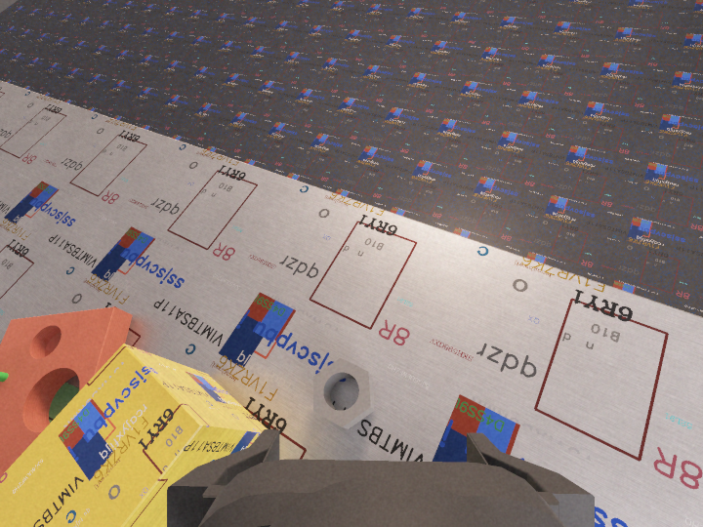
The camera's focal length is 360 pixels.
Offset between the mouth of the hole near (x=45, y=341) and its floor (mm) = 14 mm
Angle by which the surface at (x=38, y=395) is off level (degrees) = 90°
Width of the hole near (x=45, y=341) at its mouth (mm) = 29 mm
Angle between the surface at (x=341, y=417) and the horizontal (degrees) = 0°
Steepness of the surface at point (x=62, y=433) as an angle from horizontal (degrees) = 0°
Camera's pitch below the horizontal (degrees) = 60°
